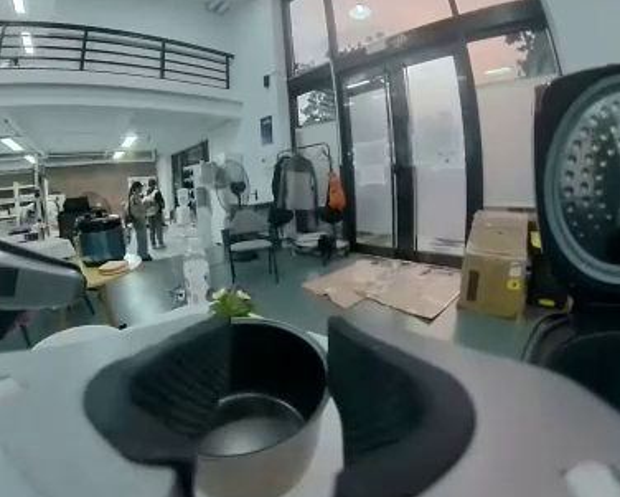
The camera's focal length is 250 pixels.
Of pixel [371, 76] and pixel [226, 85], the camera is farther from pixel [226, 85].
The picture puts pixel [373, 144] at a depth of 2.90 meters.
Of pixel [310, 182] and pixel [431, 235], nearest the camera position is pixel [431, 235].
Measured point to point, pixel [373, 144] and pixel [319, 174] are 0.87 meters apart.
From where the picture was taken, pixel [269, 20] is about 2.93 meters away.
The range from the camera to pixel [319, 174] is 3.40 meters.
